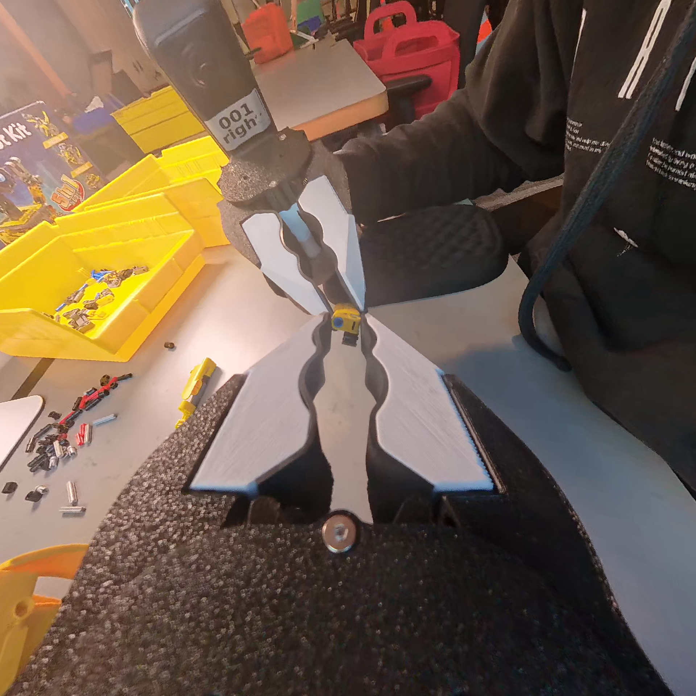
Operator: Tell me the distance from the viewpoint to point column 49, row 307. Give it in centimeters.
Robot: Close to 48.0 cm.
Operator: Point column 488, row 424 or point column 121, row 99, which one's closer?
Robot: Should be point column 488, row 424.
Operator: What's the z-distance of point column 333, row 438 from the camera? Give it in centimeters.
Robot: Its depth is about 21.5 cm.
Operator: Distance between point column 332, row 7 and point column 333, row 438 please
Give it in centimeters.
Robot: About 513.1 cm apart.
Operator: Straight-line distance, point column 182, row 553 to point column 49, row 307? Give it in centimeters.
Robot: That's roughly 63.9 cm.
